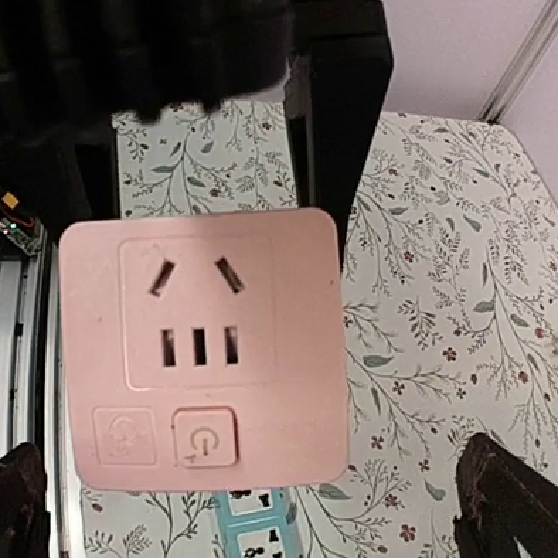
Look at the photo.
Someone says the teal power strip is nearer to the camera than the pink adapter. Are they right?
(A) yes (B) no
B
Suppose a cable pulls the pink adapter and the teal power strip toward the lens at the same speed. Does the pink adapter arrive first?
(A) no (B) yes
B
